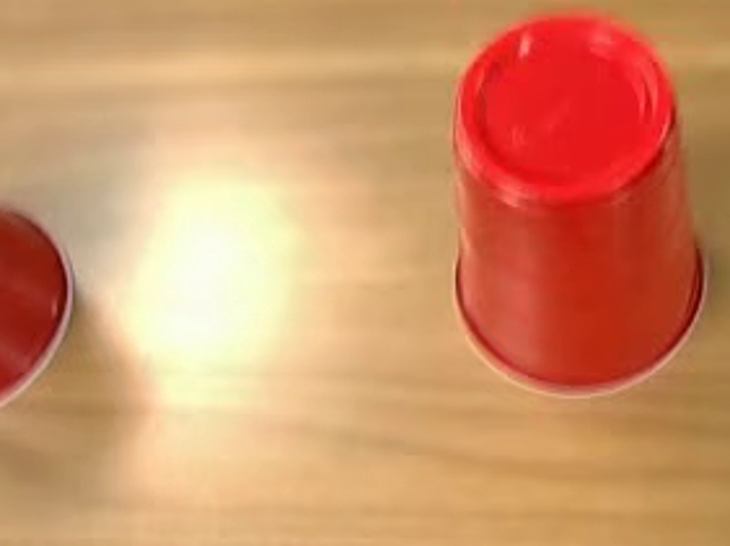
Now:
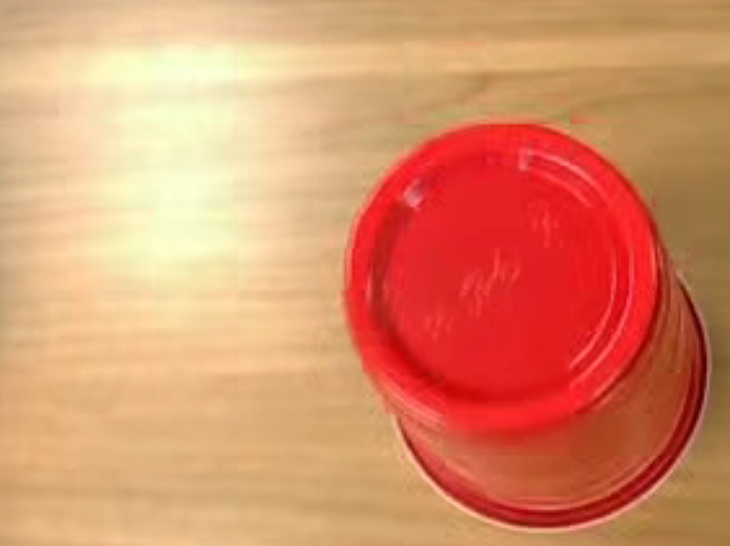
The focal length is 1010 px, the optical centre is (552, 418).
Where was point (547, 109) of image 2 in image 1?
hidden
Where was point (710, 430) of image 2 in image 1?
[705, 323]
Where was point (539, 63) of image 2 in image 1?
hidden
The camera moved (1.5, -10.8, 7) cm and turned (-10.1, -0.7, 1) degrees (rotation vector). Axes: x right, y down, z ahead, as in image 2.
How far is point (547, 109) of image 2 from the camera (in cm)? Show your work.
In image 1: hidden, so can't triangulate
Depth by eye ≈ 31.4 cm
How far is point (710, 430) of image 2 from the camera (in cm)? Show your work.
In image 1: (705, 323)
Lens distortion: small
Corrected for the turn = (705, 323) rotated by (10.1, 0.7, -1) degrees = (720, 135)
Disparity in y = 135 - 430 = -295 px
Pixels from centre = 135 - 418 = -283 px
Depth = (focal length * move down - pixels from centre * move ahead) / disparity = (1010 * (-10.8) - (-283) * 7) / (-295) = (-10908 - (-1981)) / (-295) = -8927 / (-295) = 30.3 cm
